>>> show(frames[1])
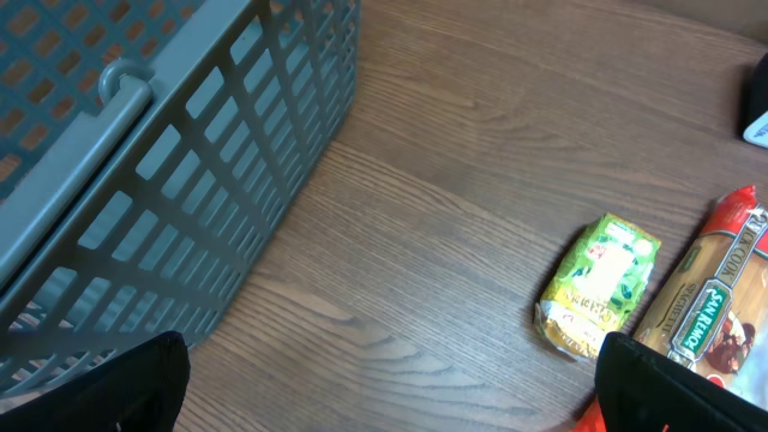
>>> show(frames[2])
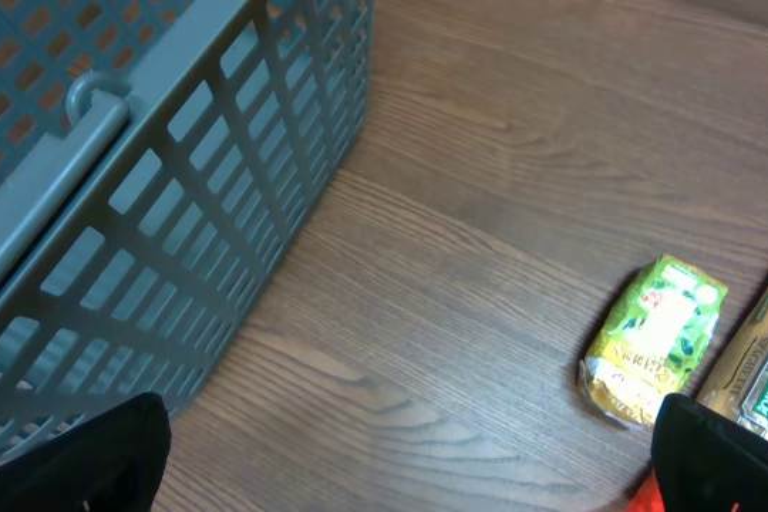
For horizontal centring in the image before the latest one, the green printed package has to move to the left.
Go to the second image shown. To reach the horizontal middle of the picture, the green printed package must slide left.
